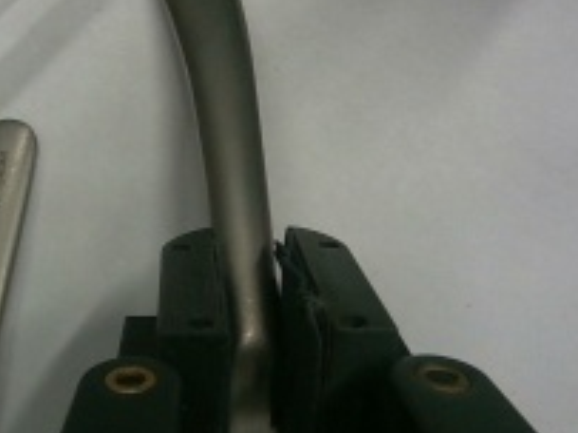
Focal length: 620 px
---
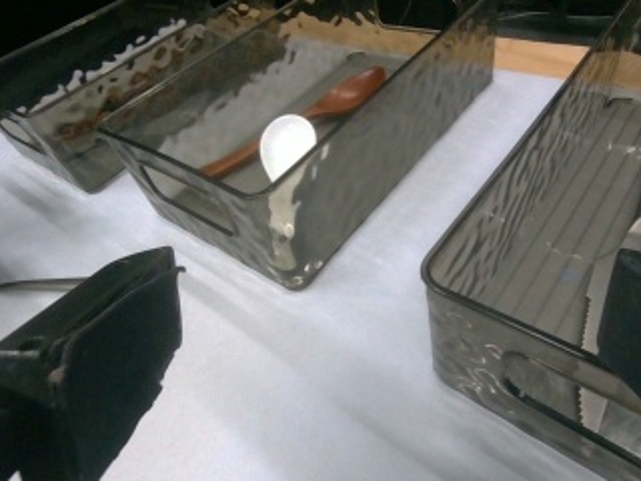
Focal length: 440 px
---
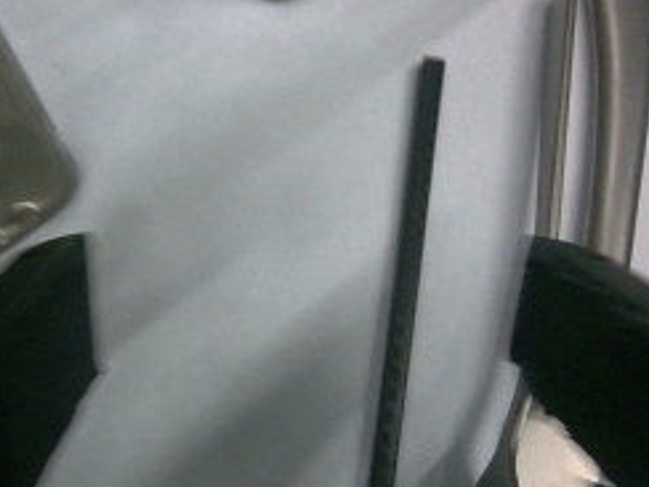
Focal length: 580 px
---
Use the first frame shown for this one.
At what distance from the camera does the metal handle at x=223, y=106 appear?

0.107 m

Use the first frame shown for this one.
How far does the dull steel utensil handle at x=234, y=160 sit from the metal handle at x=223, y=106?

0.011 m

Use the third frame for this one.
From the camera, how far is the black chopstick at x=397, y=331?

0.141 m

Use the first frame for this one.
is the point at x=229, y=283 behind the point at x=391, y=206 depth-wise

no

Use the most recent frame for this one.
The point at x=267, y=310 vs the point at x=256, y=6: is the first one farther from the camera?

no

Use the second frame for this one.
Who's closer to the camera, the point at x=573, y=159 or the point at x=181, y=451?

the point at x=181, y=451

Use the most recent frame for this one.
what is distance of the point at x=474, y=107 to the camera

0.164 m

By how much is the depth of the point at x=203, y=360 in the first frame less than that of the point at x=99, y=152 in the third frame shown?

0.071 m

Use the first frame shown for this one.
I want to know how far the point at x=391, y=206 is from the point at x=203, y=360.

0.079 m

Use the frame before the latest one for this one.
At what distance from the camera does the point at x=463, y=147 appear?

0.304 m

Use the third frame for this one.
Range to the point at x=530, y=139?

0.164 m

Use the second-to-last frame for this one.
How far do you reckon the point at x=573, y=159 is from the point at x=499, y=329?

0.190 m

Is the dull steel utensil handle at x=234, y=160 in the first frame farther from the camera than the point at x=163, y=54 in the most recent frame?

no

